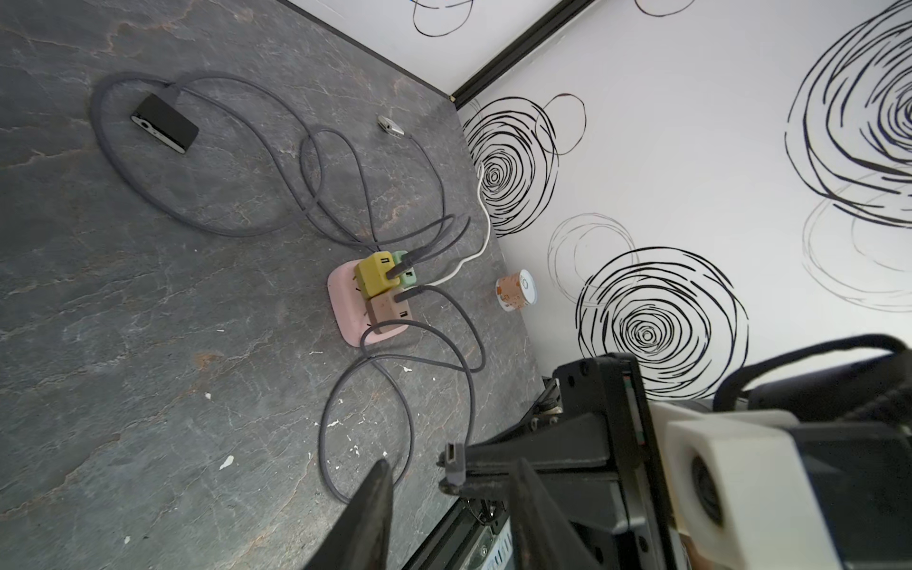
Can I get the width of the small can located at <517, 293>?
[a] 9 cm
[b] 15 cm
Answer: [a] 9 cm
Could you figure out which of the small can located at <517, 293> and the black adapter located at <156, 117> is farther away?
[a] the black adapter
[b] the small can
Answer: [b] the small can
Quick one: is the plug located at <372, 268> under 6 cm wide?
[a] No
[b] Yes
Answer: [b] Yes
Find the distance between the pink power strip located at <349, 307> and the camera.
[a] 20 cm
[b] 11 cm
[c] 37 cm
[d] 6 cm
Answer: [c] 37 cm
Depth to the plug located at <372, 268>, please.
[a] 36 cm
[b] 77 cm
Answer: [a] 36 cm
